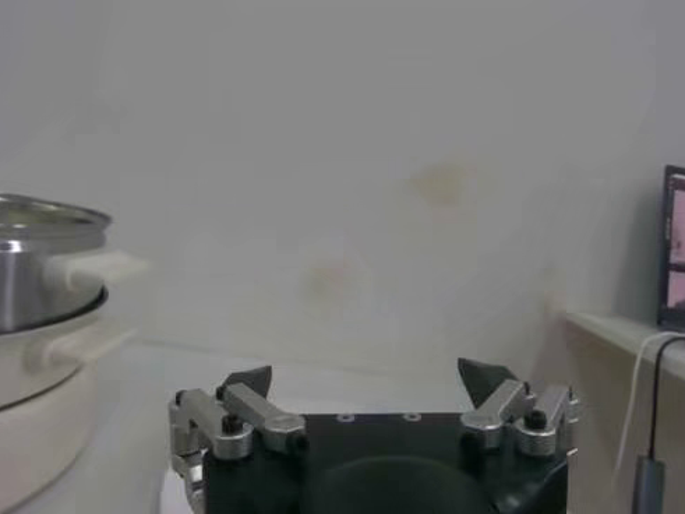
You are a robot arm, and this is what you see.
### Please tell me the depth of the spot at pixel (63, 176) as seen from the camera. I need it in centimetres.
69.0 centimetres.

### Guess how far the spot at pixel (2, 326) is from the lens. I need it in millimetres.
305 millimetres.

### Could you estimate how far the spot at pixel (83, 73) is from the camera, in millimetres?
676 millimetres.

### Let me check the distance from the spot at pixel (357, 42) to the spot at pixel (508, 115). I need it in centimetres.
25.8 centimetres.

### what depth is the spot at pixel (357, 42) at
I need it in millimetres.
690 millimetres.

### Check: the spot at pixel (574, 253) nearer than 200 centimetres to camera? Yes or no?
Yes.

